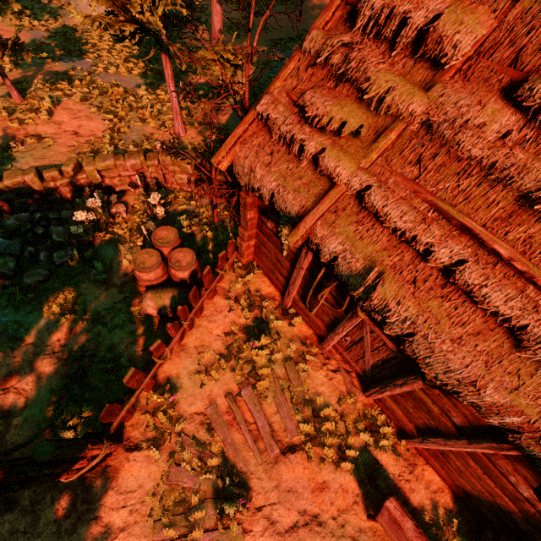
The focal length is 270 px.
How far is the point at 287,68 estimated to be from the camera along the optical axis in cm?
431

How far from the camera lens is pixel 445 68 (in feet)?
11.0

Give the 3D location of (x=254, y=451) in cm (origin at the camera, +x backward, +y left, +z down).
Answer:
(-543, 31, 364)

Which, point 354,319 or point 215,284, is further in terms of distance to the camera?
point 215,284

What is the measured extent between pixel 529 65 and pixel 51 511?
943cm

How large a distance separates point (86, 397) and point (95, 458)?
1.48 m

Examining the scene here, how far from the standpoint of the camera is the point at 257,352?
20.8 ft

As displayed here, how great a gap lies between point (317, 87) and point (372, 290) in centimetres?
309

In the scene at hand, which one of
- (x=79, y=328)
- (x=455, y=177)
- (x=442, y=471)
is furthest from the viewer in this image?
(x=79, y=328)

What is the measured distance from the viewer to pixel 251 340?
6.38 m

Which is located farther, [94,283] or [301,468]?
[94,283]

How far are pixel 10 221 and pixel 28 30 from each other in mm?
15553

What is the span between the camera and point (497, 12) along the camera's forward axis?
3086 mm

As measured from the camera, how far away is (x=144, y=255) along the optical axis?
6.29 m

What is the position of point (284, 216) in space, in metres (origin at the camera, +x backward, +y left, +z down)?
(-5.14, -0.27, -1.02)

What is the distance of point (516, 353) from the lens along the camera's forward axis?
299cm

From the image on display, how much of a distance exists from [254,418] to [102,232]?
6.03m

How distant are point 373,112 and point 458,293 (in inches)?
105

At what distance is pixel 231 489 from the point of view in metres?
4.97

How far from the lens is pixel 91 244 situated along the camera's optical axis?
7.39 meters

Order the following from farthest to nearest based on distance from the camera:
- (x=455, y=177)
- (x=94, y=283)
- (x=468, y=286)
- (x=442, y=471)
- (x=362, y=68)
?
1. (x=94, y=283)
2. (x=442, y=471)
3. (x=362, y=68)
4. (x=455, y=177)
5. (x=468, y=286)

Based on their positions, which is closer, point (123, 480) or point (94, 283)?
point (123, 480)

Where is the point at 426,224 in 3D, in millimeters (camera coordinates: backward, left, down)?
(-3260, -1879, -555)
